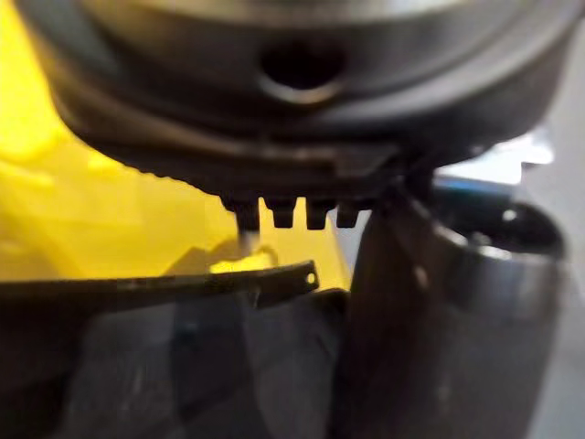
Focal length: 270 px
Which is the more faraway one, pixel x=58, y=159 or pixel x=259, y=171? Tell me briefly.
Pixel x=58, y=159, by depth.
Determine whether pixel x=191, y=333 is positioned at a distance of less than 0.2 m from the camera. True or false?
True
What's the camera depth reading for pixel x=16, y=180? Tell me briefly.
Close to 0.101 m.
Say whether pixel x=40, y=184 is located less than 0.2 m from the camera that shot this. True or false?
True
Is pixel x=310, y=268 set back farther from the camera than pixel x=191, y=293? True or false?
True
From pixel x=259, y=171, how far is pixel x=40, y=184? Tell me briefly.
Looks like 0.105 m.
